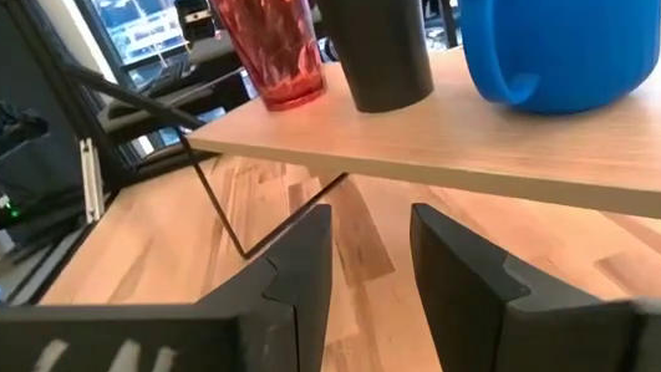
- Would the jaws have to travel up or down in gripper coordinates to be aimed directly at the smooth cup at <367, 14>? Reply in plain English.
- To aim directly at the smooth cup at <367, 14>, the end effector must shift, in its own frame, up.
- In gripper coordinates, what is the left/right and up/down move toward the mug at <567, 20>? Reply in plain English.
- The in-plane displacement from the gripper axis to the mug at <567, 20> amounts to 84 mm right and 48 mm up.
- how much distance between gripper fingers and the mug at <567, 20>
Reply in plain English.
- The gap from the gripper tips to the mug at <567, 20> is around 126 mm.
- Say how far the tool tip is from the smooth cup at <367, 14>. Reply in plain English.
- Measured from the fingertips, the smooth cup at <367, 14> is 178 mm away.
